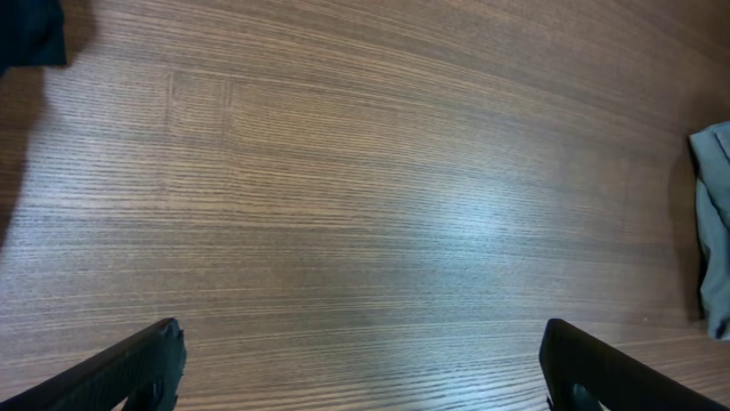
sideways and vertical correction to aim the gripper at the black cloth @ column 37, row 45?
0.183 m left and 0.063 m up
Checking: how far is the black cloth from my camera right now?
around 0.205 m
